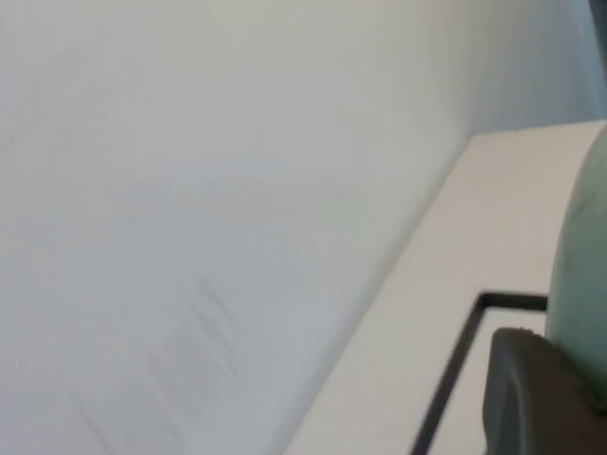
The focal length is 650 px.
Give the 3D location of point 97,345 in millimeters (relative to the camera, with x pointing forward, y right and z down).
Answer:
(389, -123, 70)

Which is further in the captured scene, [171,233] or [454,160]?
[454,160]

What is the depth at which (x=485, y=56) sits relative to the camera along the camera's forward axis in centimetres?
73.1

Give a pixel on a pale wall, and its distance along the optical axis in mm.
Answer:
(190, 190), 433 mm

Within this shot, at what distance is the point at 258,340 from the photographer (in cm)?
49.4

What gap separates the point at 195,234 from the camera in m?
0.439

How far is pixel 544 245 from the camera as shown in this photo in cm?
53.2

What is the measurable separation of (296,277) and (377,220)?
0.118 meters

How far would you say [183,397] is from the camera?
44.2cm

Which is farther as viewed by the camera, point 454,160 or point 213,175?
point 454,160

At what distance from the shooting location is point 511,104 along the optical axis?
2.551ft

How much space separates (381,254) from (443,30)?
24.0cm

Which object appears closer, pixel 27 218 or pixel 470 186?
pixel 27 218

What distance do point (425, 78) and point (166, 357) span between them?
1.247ft

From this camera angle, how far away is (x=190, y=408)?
447mm

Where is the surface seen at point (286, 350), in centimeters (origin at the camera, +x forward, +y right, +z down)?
(51.8, -1.4, 9.9)

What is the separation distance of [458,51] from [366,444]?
0.423 meters

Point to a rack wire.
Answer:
[445,383]

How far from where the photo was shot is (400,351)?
519mm
